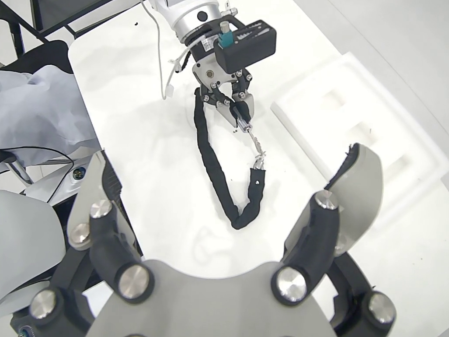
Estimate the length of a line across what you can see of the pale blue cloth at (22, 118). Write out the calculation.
True size: about 28.2 cm
Edges: (21, 163), (25, 72)
Size in the image = sqrt((25 - 21)^2 + (163 - 72)^2) = 91 px
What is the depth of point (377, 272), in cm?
37.0
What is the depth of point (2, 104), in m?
0.512
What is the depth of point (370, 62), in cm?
109.9
